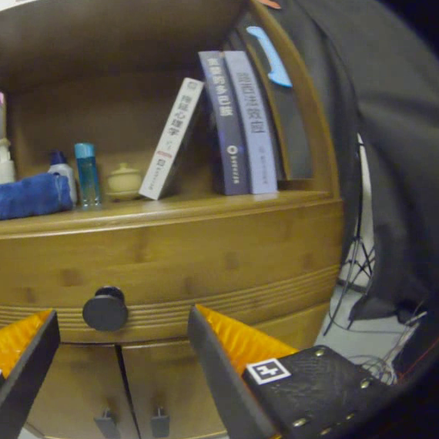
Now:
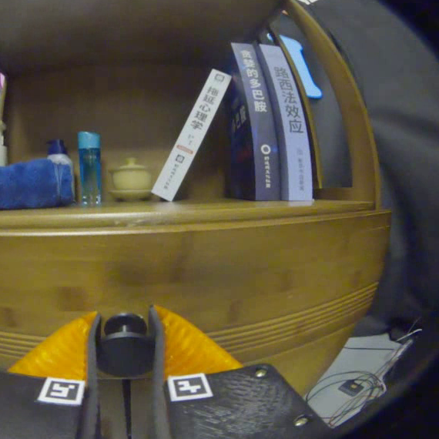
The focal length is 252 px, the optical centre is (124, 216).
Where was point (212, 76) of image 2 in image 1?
[186, 84]
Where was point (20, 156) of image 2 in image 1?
[26, 168]
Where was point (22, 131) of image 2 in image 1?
[25, 142]
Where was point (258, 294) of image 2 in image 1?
[217, 274]
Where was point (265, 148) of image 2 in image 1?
[231, 148]
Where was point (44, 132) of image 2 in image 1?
[45, 140]
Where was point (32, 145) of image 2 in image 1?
[36, 155]
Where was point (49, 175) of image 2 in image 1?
[51, 187]
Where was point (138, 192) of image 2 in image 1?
[129, 193]
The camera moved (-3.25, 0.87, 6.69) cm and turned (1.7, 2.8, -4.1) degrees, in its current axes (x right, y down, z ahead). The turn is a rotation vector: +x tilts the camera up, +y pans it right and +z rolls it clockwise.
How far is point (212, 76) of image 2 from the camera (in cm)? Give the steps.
Same point in image 1: (186, 84)
Lens distortion: too large to triangulate
Depth ≈ 32.6 cm
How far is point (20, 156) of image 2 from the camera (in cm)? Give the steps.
Same point in image 1: (26, 168)
Lens distortion: too large to triangulate
Depth ≈ 51.1 cm
